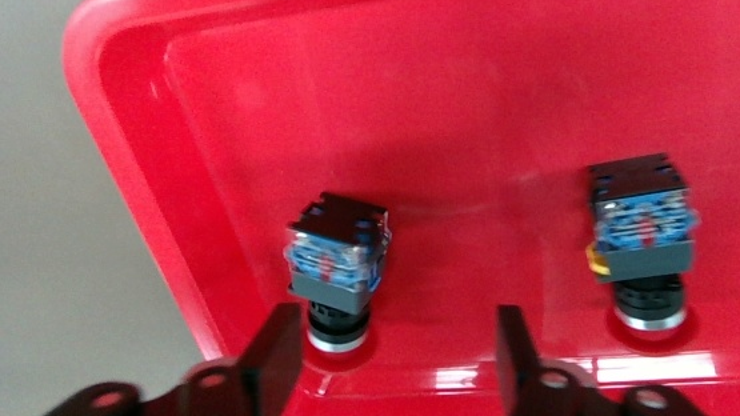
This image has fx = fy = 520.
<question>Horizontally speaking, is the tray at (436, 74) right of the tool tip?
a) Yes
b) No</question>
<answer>a</answer>
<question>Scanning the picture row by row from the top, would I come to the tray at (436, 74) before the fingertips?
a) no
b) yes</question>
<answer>b</answer>
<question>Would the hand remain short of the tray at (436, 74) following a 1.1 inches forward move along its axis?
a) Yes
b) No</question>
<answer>a</answer>
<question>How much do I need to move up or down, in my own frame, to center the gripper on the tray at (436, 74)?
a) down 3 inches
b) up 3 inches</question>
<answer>b</answer>
